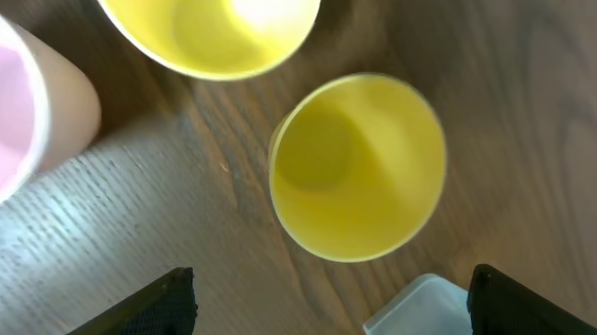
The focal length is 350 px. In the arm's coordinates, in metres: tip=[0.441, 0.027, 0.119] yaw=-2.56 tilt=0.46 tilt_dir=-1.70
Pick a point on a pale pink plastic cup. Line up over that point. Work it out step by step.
Pale pink plastic cup: pixel (40, 100)
Going straight down, the gripper lands at: (288, 236)
Gap right in the image ≈ -0.079 m
Gap up in the image ≈ 0.051 m
Image right, in the arm's axes = (cos(yaw), sin(yaw)) = (cos(-2.56), sin(-2.56)) = (-0.836, -0.549)
Image up, in the arm's axes = (-sin(yaw), cos(yaw)) = (0.549, -0.836)
Move = gap right × image right + gap up × image up = -0.079 × (-0.836, -0.549) + 0.051 × (0.549, -0.836) = (0.094, 0.001) m
Target = tip + move = (0.441, 0.027) + (0.094, 0.001) = (0.535, 0.028) m
Length of the move = √(0.094² + 0.001²) = 0.094 m
Lined up before moving (within 0.02 m)? 0.094 ≥ 0.02, so no
